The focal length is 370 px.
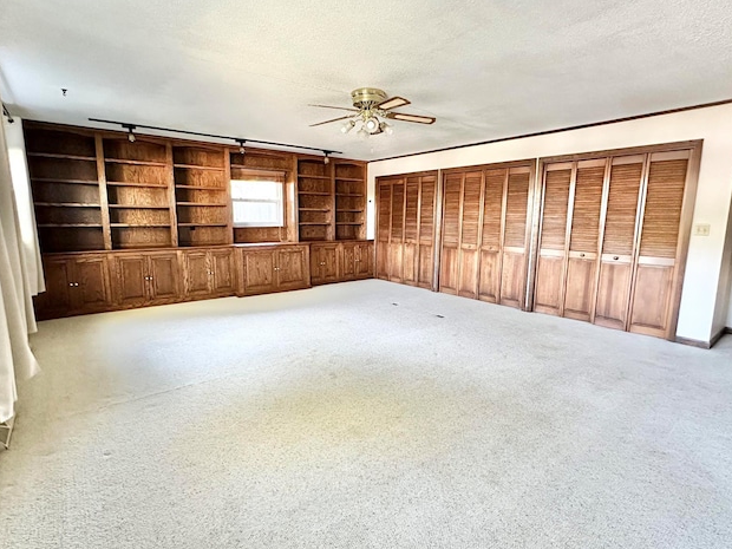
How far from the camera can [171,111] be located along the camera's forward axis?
4.24m

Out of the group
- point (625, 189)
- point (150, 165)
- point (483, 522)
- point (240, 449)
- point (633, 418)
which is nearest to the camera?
point (483, 522)

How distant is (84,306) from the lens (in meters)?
5.13

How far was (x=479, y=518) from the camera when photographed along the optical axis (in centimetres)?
175

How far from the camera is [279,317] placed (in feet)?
16.6

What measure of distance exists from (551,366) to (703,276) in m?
2.17

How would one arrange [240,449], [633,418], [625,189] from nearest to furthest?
[240,449] < [633,418] < [625,189]

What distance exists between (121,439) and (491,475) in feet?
7.39

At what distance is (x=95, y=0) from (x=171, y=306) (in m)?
4.39

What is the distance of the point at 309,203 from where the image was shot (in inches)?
302

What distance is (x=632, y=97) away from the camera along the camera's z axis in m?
3.65

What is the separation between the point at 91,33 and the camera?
2423mm

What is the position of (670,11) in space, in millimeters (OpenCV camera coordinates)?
(1773, -1537, 2148)

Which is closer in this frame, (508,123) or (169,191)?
(508,123)

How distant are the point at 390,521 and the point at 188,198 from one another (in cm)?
608

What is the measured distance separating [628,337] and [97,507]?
5.19 m

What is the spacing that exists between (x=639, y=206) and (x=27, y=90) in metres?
6.71

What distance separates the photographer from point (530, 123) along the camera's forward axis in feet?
15.5

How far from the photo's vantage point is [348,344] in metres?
4.02

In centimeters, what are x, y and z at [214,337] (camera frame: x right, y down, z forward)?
(-176, 73, 423)

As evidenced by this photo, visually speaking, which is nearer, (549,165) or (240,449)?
(240,449)

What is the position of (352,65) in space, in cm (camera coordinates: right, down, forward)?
(-11, -167, 291)

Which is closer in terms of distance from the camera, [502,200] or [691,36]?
[691,36]
